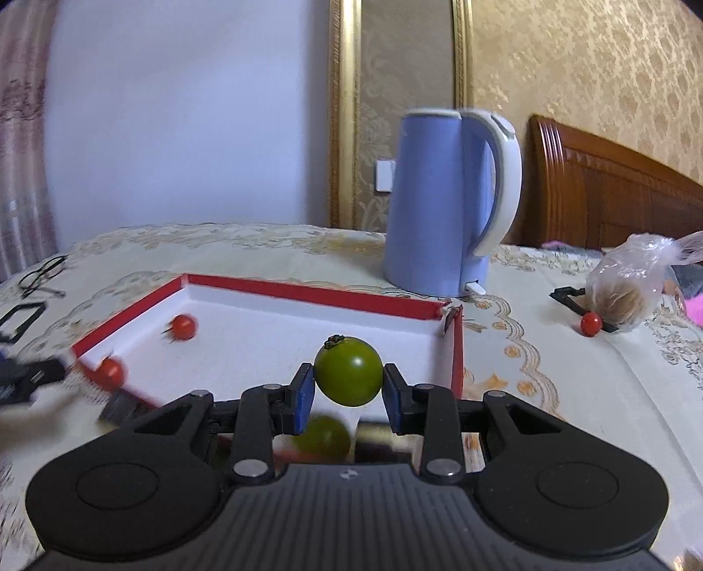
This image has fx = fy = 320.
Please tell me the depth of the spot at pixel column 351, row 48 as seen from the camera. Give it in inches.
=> 28.1 inches
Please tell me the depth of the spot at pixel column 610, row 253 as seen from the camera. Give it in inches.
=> 11.1 inches
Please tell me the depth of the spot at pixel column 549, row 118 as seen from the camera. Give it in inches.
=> 31.9 inches
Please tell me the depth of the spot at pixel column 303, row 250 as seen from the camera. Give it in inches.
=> 22.0 inches
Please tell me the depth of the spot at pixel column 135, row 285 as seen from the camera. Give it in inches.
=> 16.5 inches
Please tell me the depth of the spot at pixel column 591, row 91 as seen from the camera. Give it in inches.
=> 30.2 inches
